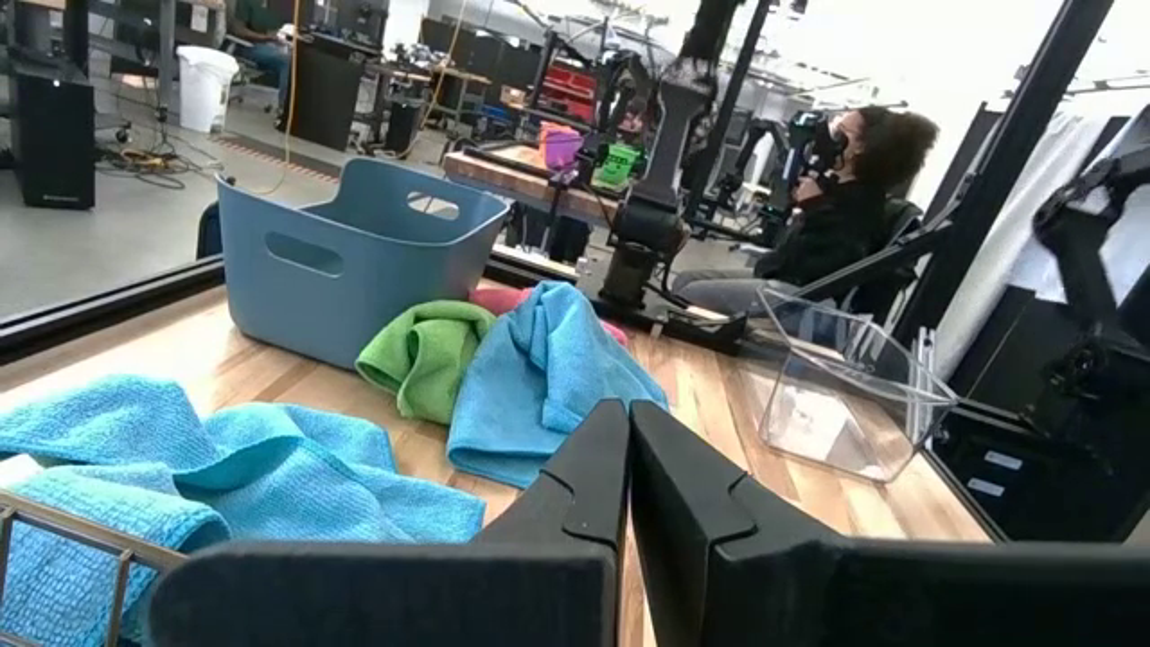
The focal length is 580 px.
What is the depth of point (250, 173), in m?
3.979
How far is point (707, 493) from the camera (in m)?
0.070
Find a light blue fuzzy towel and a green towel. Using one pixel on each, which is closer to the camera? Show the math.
Light blue fuzzy towel: pixel (277, 469), depth ~ 26.4 cm
Green towel: pixel (417, 356), depth ~ 42.3 cm
Compare the depths: 26.4 < 42.3
Answer: light blue fuzzy towel
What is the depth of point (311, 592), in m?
0.034
